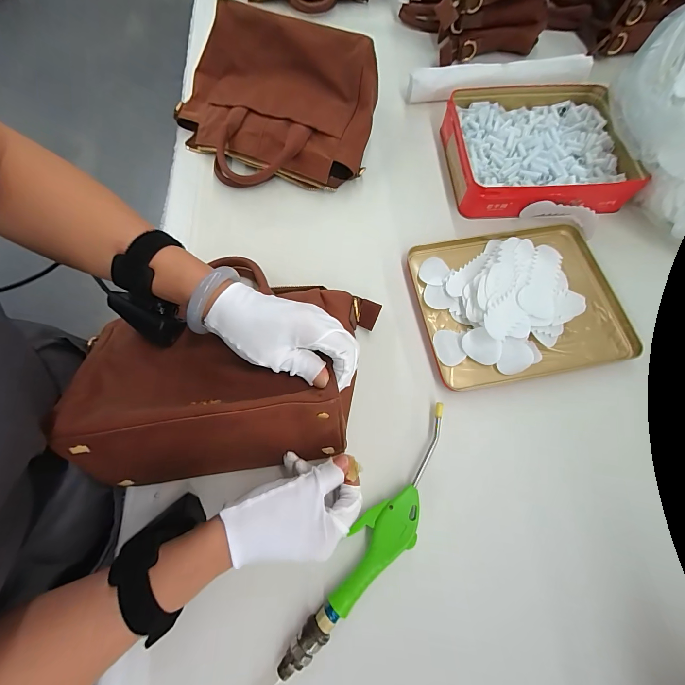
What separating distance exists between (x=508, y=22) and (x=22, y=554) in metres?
0.937

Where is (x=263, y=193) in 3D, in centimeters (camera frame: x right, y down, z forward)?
(-12.3, -23.1, 49.9)

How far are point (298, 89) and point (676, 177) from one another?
512mm

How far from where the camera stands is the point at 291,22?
44.6 cm

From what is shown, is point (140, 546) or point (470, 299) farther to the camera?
point (470, 299)

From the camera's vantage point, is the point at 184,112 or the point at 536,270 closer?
the point at 536,270

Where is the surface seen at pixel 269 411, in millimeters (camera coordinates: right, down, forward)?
(-60, 57, 267)

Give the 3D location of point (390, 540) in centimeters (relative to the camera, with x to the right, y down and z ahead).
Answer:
(4.6, 19.0, 31.0)

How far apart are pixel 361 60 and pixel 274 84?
0.137 meters

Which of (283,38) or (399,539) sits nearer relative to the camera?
(399,539)

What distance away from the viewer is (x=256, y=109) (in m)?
0.486

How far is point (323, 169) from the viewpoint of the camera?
472mm

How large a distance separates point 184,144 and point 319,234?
27.9 centimetres

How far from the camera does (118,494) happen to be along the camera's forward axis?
323 mm

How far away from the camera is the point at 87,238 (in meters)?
0.260

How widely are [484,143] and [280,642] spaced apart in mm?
668

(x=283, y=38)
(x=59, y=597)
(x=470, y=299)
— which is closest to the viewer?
(x=59, y=597)

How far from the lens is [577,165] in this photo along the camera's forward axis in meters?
0.465

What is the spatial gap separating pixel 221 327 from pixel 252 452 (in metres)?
0.132

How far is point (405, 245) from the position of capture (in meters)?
0.444

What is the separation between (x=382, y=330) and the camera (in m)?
0.399

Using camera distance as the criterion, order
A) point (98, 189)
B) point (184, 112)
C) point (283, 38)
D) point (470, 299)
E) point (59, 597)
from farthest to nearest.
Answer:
point (184, 112)
point (283, 38)
point (470, 299)
point (98, 189)
point (59, 597)

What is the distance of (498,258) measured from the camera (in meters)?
0.421
